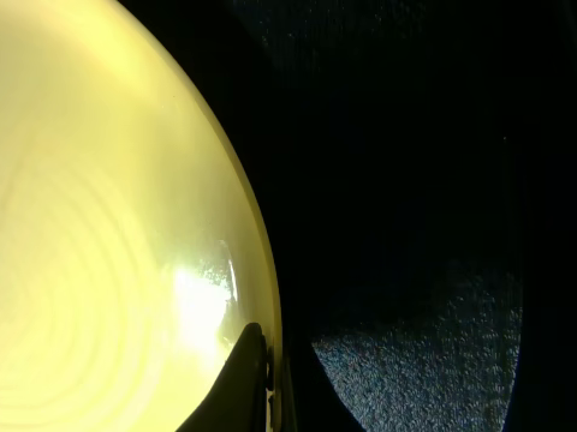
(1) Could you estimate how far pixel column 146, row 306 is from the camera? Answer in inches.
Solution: It's about 3.9 inches away.
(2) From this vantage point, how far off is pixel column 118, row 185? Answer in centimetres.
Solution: Looks like 9.3 centimetres.
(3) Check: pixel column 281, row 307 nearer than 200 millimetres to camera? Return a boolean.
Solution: true
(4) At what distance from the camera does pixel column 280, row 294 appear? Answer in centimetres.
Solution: Close to 9.6 centimetres.
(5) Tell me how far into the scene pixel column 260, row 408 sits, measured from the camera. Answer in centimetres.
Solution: Roughly 6.3 centimetres from the viewpoint.
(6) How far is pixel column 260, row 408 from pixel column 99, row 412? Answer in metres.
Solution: ~0.073 metres
